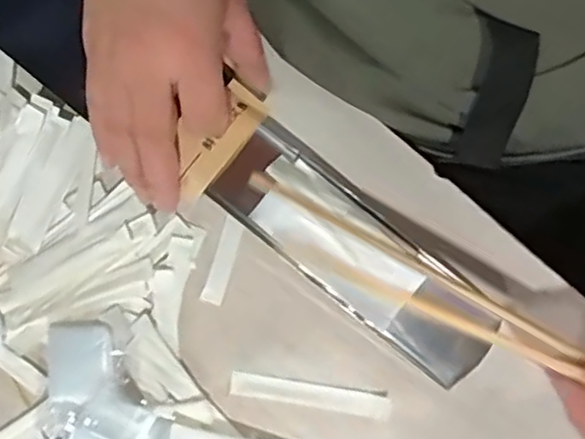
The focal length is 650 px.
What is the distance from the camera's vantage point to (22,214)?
382mm

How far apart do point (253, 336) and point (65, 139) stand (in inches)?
6.50

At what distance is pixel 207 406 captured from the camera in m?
0.379

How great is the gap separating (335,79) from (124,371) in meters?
0.212

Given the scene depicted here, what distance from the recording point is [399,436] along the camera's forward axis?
38.3 centimetres

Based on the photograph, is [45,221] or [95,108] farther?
[45,221]

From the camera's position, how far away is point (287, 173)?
376mm

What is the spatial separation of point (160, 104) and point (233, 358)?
6.17 inches

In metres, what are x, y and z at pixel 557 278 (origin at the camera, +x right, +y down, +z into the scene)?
(0.151, 0.034, 0.395)

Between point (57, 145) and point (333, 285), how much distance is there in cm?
18.6

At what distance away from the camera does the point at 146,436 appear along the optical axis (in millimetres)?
363

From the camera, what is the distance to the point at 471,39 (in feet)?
1.071

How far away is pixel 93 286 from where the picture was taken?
14.94 inches

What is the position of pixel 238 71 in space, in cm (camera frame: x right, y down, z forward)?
(-3.0, -8.4, 36.3)

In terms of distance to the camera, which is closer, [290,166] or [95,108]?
[95,108]

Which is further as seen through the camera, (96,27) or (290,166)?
(290,166)

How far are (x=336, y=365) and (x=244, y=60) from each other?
7.23 inches

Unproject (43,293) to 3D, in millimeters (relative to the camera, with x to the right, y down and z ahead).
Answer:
(-148, 44, 378)

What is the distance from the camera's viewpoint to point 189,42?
316 mm

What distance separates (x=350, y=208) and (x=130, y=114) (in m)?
0.135

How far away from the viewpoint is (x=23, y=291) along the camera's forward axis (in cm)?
37.8
